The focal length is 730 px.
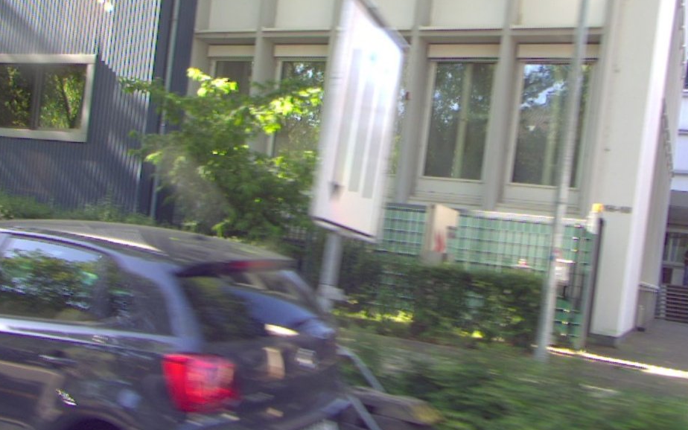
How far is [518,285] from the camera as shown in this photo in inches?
386

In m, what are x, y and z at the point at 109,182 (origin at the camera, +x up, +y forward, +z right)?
(0.67, 16.48, -5.22)

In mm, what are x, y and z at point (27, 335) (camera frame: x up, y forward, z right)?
(-545, 3433, -1486)

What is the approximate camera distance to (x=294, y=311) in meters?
3.86

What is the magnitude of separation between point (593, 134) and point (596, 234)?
200 cm

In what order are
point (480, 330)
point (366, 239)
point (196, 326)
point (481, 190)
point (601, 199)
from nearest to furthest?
point (196, 326) < point (366, 239) < point (480, 330) < point (601, 199) < point (481, 190)

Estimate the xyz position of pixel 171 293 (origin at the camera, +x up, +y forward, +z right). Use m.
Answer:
(-0.34, 3.26, -0.77)

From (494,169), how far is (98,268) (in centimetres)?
1129

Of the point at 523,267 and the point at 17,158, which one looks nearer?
the point at 523,267

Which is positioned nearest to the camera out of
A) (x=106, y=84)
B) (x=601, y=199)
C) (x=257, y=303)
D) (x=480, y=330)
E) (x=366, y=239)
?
(x=257, y=303)

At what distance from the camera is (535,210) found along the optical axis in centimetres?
1402

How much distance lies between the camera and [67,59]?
17.3 m

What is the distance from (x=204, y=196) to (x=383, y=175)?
7.52m

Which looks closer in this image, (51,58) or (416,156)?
(416,156)

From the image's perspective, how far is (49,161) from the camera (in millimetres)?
17337

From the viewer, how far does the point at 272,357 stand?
334 cm

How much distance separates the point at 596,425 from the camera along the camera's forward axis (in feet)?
14.7

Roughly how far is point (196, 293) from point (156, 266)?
0.21 m

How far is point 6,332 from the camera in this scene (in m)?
3.49

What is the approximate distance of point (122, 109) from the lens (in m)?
16.5

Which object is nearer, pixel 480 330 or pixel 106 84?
pixel 480 330

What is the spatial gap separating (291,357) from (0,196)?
41.7 ft

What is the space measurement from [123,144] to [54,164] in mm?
2076
